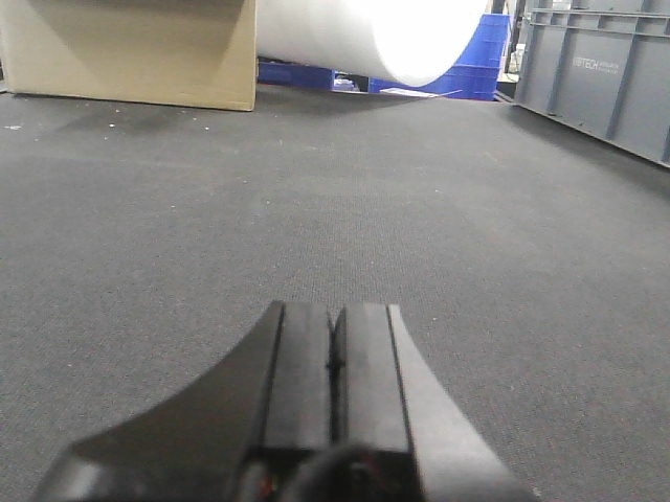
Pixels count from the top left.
The scene depth at pixel (250, 24) is 960 millimetres.
A string stretched from pixel (359, 56) to pixel (342, 470) would measure 1107 millimetres.
Comparing pixel (397, 245) with the cardboard box at (131, 53), the nearer to the camera is pixel (397, 245).
Of pixel (461, 287) and pixel (572, 113), the one farther from the camera is pixel (572, 113).
Judging by eye, pixel (296, 74) is 1348 millimetres from the camera.
